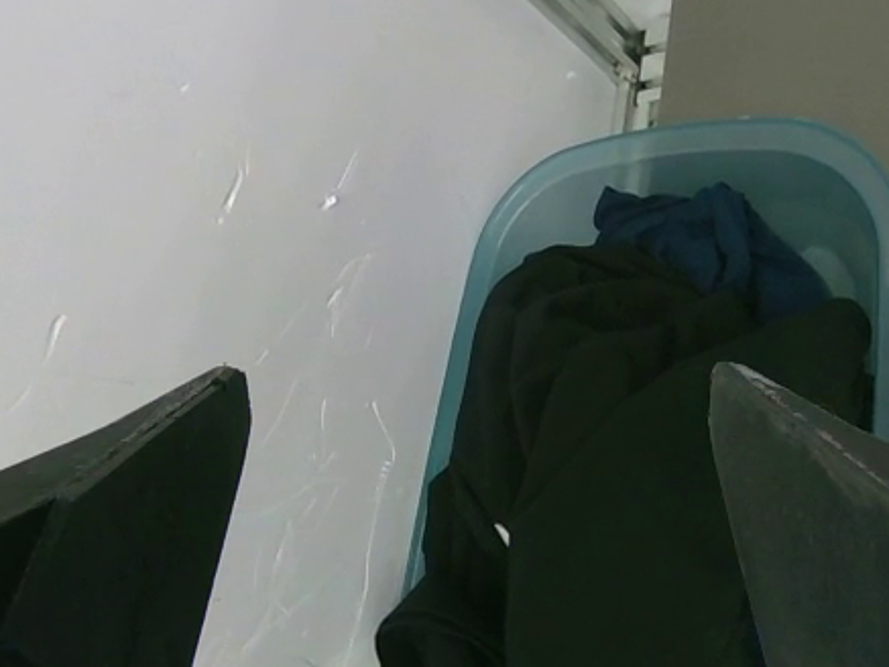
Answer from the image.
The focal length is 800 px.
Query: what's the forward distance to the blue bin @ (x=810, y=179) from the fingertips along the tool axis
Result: 21.4 cm.
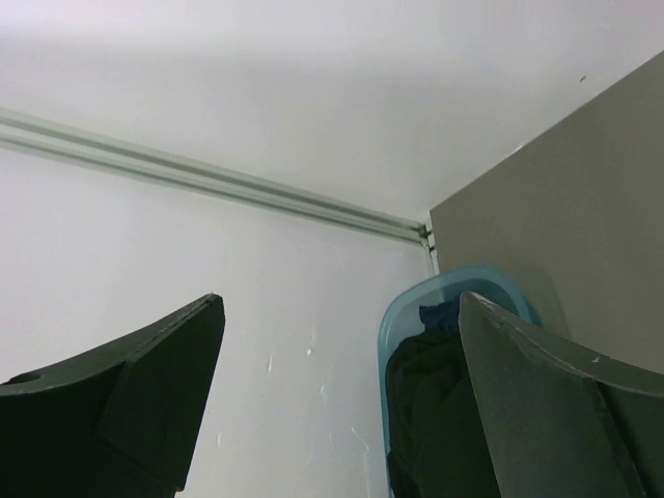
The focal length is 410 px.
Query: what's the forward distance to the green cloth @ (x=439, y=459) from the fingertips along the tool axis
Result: 2.3 cm.
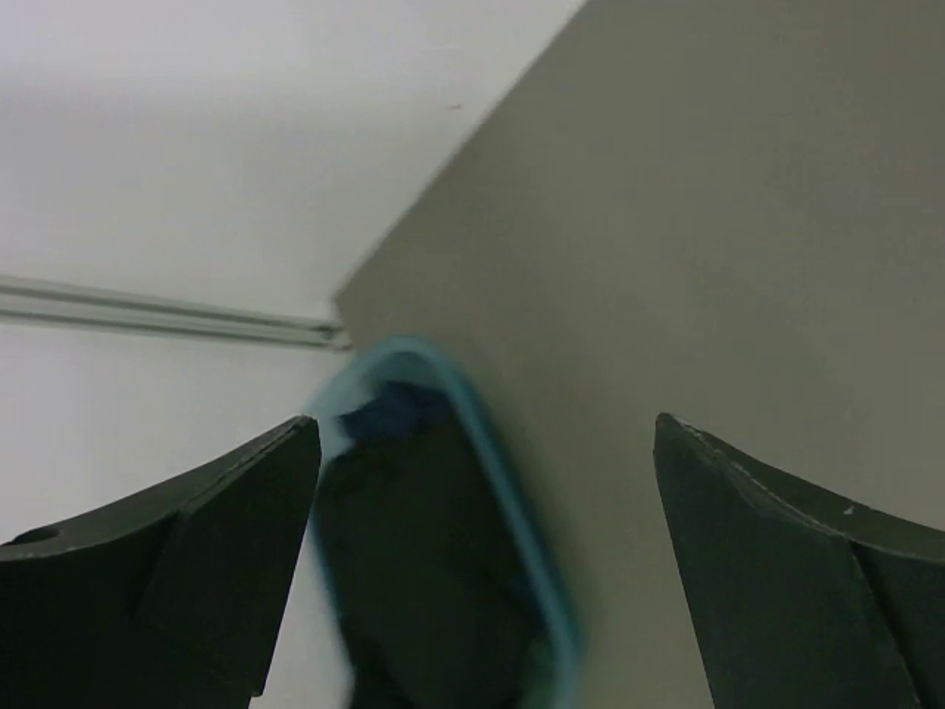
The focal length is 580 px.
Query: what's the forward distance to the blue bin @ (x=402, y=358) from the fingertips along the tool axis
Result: 26.7 cm.
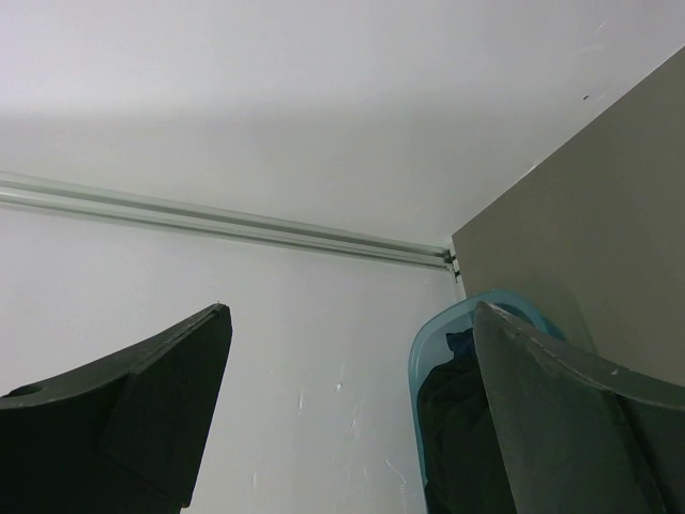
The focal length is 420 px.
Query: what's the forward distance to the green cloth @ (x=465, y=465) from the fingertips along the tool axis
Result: 3.6 cm.
